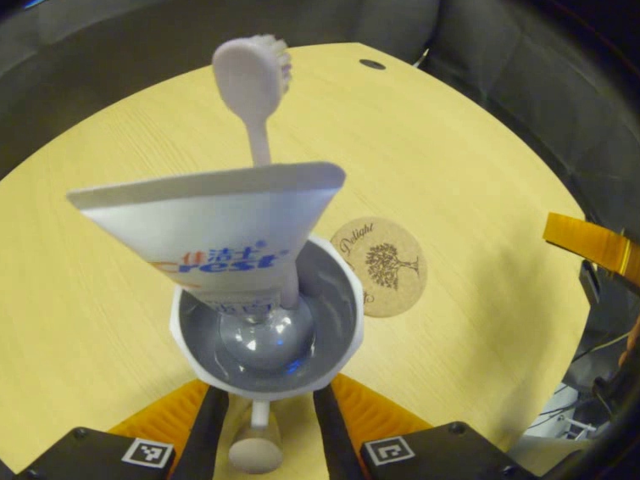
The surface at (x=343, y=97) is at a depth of 38.4 cm.
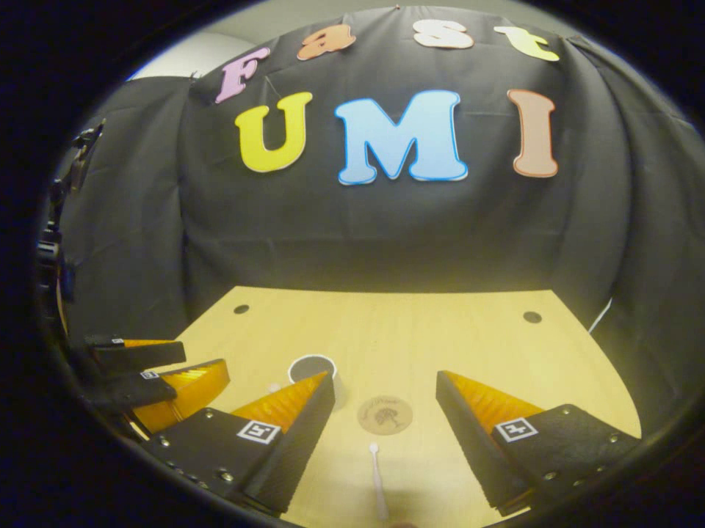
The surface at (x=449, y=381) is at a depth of 11.0 cm.
